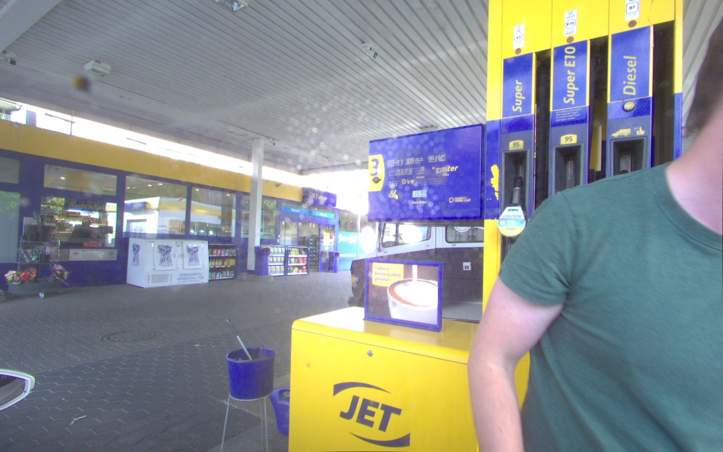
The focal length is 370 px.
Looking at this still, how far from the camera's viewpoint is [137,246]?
960 cm

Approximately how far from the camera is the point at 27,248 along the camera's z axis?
7.45m

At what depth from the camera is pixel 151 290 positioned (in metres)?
9.11

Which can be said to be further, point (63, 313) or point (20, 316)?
point (63, 313)

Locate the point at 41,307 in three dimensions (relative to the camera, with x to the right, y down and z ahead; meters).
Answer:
(-5.75, 1.29, 6.63)

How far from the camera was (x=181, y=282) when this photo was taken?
10125 millimetres

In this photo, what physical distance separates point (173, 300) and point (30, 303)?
2.38 meters

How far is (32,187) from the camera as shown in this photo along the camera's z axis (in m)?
8.23

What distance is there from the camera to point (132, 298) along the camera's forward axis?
803 centimetres

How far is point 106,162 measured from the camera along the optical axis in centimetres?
933

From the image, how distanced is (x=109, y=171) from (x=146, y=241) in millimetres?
1976

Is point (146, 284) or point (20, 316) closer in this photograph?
point (20, 316)

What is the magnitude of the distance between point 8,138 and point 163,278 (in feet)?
14.0

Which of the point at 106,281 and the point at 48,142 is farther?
the point at 106,281

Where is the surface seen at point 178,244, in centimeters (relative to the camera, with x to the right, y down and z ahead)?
(-504, 30, 1017)

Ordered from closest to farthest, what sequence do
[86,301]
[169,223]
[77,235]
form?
[86,301] < [77,235] < [169,223]

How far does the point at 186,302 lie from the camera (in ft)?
26.4

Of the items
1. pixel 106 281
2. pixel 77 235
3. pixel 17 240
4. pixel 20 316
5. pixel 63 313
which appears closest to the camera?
pixel 20 316

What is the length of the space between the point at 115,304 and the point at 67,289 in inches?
80.5

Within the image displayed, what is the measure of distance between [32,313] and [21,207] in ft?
10.6

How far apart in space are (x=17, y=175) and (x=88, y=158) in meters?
1.41

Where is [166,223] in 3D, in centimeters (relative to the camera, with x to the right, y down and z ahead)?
(-825, -40, 1560)

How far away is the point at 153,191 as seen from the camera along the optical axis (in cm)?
1366
